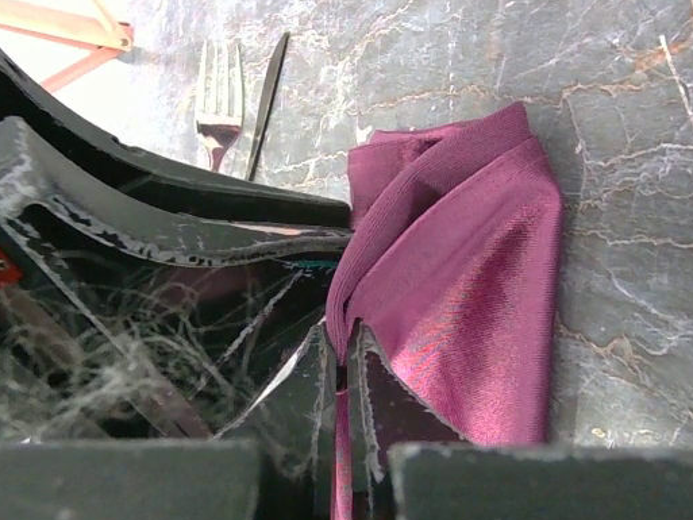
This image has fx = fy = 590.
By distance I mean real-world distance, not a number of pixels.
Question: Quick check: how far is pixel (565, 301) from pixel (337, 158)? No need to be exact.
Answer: 13 cm.

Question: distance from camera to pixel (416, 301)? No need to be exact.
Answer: 17 cm.

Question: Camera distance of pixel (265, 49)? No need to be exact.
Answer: 32 cm.

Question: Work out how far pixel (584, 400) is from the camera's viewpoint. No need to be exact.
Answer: 15 cm.

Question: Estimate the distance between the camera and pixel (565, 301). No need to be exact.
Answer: 16 cm.

